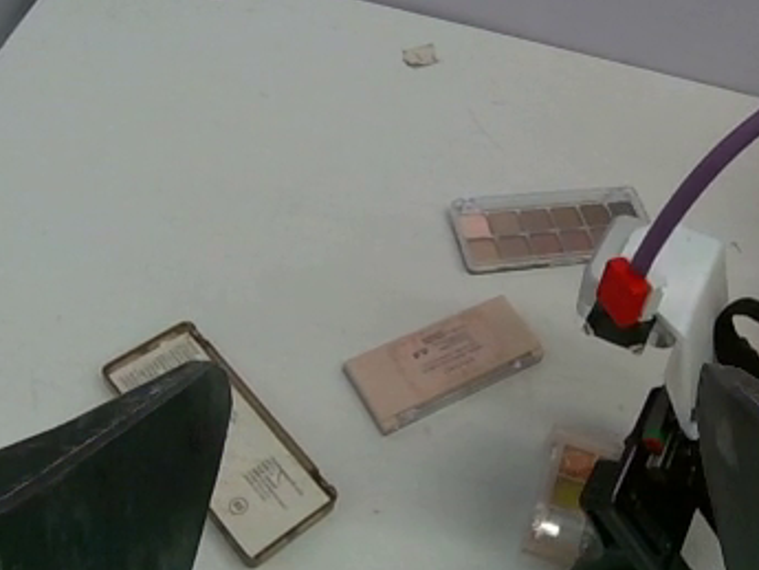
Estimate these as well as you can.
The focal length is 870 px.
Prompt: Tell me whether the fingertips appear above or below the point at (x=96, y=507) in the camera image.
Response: Above.

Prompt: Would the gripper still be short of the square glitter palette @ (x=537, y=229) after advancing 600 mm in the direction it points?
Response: Nope.

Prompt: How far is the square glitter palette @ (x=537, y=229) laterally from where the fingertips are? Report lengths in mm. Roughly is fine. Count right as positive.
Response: 34

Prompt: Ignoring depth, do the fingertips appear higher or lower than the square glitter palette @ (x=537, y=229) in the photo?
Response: Lower.

